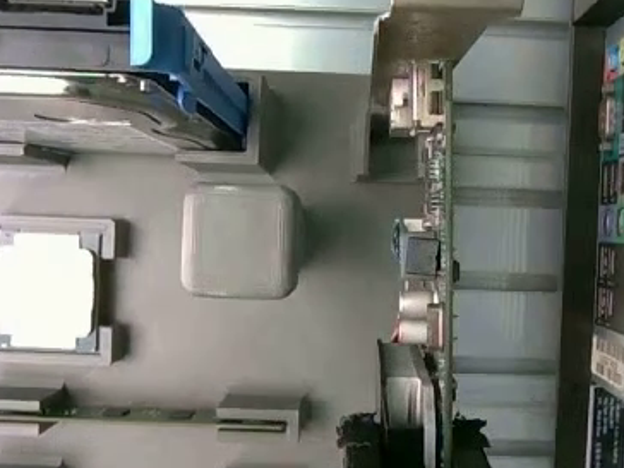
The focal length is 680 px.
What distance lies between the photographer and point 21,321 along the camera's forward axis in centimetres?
30.6

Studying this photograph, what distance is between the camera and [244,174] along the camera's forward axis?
308mm

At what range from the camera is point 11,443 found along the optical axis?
322 millimetres

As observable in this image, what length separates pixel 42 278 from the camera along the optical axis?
305 mm

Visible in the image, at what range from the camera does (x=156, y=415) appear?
303mm

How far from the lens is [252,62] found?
320mm

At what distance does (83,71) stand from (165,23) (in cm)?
2.5

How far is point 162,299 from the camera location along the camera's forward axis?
31.7cm

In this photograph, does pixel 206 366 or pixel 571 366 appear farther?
pixel 206 366

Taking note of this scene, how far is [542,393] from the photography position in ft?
1.010

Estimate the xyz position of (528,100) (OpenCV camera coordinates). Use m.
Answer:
(0.101, -0.063, 0.308)

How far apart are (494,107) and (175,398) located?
200 millimetres

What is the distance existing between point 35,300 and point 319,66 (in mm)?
165

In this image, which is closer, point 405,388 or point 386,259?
point 405,388

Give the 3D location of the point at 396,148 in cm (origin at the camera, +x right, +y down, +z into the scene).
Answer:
(3.8, -3.7, 29.5)

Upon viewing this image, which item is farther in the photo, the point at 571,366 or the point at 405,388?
the point at 571,366

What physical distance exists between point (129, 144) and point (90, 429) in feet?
0.447

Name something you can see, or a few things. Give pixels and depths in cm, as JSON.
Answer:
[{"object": "gpu", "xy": [412, 410], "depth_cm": 13.8}]
